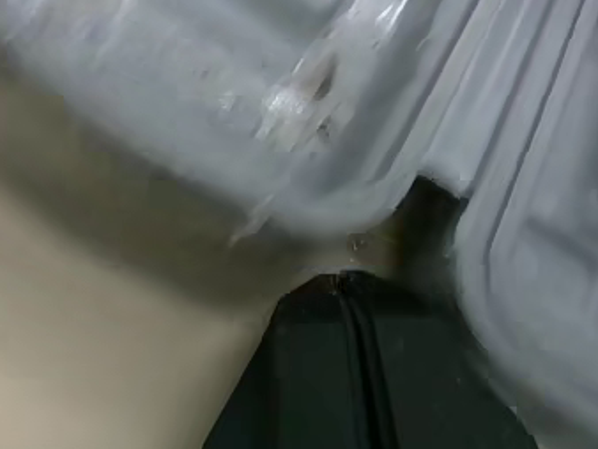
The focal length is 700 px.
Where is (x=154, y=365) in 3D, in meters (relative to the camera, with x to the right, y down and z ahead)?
(-0.020, 0.019, 0.092)

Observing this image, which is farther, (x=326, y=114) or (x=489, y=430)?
(x=326, y=114)

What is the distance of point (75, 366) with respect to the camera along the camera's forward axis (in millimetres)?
89

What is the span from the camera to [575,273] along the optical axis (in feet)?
0.355

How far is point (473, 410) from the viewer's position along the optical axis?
6.6 centimetres

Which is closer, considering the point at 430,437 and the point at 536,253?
the point at 430,437

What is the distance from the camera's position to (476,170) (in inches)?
3.61

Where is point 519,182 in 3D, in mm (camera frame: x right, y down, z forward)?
(30, -6, 94)

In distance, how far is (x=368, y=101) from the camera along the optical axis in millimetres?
104

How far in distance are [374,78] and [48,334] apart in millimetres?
60

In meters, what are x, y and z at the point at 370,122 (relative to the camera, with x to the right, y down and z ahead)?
(0.010, -0.014, 0.100)

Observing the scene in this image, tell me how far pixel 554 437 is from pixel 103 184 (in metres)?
0.071

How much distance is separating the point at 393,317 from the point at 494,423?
0.052 ft

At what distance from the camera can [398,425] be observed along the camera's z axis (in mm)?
63

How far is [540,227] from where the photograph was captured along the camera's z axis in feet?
0.351

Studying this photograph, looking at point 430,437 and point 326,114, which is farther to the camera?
point 326,114

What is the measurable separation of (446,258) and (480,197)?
1.0 cm

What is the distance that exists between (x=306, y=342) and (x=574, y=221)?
59 millimetres

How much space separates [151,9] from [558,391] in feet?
0.247

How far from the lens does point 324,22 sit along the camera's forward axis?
10.8 cm

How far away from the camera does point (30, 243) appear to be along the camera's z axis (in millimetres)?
91
